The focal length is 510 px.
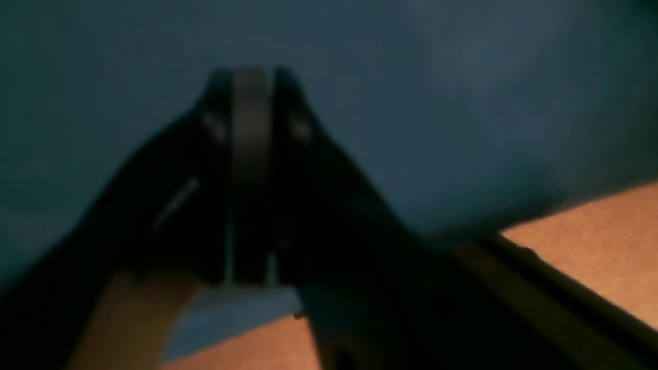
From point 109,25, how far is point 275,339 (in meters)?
0.921

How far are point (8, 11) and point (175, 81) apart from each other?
6.4cm

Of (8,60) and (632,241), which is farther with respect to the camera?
(632,241)

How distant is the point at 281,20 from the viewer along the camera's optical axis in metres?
0.167

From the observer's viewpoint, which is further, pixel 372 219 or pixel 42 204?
pixel 42 204

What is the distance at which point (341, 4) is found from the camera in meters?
0.168

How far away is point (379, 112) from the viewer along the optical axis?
0.577ft

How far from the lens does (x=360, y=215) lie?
7.5cm

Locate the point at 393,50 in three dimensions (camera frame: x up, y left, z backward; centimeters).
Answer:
(4.6, -2.1, -17.2)

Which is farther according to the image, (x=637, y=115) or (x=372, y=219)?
(x=637, y=115)

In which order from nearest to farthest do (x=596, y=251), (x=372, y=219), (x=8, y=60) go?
(x=372, y=219) < (x=8, y=60) < (x=596, y=251)

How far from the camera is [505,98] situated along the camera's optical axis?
17.8 cm

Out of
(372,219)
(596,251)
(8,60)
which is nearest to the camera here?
(372,219)

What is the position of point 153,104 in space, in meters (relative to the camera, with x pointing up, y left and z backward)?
(0.028, 0.061, -0.168)

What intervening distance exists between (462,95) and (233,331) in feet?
0.421

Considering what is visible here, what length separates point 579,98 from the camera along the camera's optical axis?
7.10 inches

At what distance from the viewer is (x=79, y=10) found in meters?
0.160

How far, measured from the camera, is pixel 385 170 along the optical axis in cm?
18.0

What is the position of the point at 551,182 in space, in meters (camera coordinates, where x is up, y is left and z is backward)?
(0.002, -0.074, -0.185)

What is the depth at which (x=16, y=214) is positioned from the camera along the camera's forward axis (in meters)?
0.172

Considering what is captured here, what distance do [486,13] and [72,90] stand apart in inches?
5.66

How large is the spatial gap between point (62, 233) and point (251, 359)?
900mm

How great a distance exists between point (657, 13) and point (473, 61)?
0.060m
